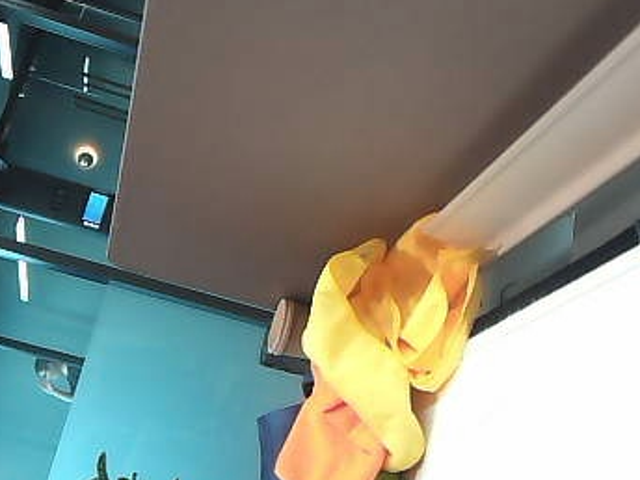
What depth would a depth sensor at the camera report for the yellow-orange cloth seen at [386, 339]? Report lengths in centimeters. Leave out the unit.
80
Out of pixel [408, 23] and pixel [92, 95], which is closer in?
pixel [408, 23]
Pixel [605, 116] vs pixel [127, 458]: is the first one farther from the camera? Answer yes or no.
No.
